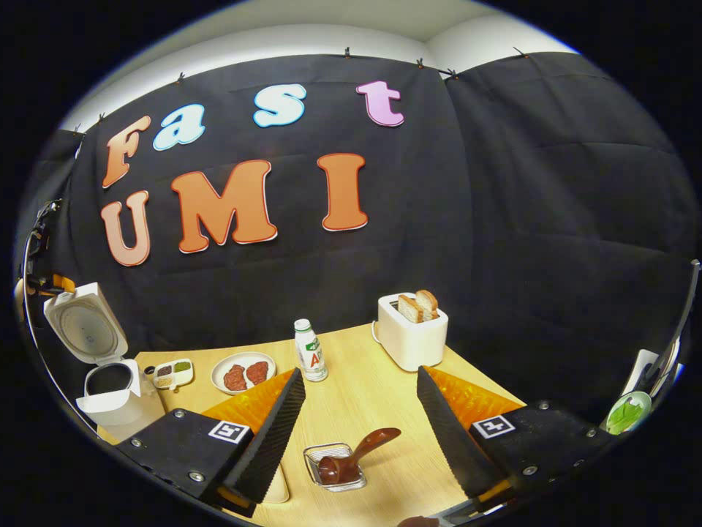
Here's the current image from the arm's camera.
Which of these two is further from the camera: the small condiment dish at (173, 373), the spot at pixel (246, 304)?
The spot at pixel (246, 304).

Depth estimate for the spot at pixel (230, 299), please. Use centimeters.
77.5 centimeters.

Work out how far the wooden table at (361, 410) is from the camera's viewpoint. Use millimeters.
425 millimeters.

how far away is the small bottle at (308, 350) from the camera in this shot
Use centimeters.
51.8 centimeters.

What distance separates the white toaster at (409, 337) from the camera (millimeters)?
504 millimeters.

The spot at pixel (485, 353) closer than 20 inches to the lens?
Nope.

